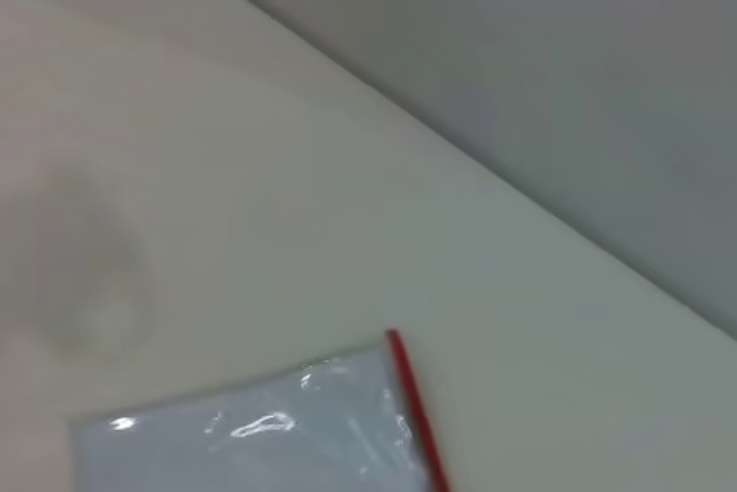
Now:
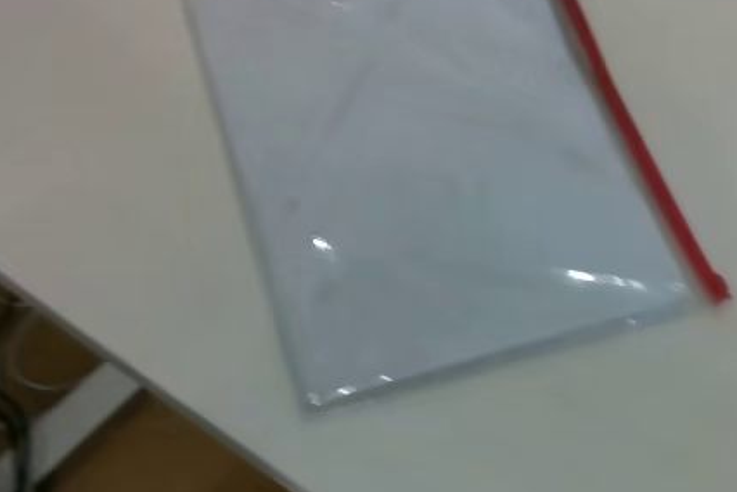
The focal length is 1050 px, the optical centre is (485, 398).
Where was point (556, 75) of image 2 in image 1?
out of view
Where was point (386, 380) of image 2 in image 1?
out of view
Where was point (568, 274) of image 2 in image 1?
out of view
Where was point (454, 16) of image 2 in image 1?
[336, 460]
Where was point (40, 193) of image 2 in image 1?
out of view
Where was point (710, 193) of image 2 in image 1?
out of view
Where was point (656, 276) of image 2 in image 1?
out of view
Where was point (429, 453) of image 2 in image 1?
out of view
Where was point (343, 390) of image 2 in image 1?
out of view
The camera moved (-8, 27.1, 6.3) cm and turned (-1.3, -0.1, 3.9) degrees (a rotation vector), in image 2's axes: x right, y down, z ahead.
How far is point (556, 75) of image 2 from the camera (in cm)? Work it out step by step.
Same point in image 1: out of view, so can't triangulate
Depth ≈ 64.2 cm
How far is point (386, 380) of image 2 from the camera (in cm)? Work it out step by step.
Same point in image 1: out of view, so can't triangulate
Depth ≈ 54.0 cm
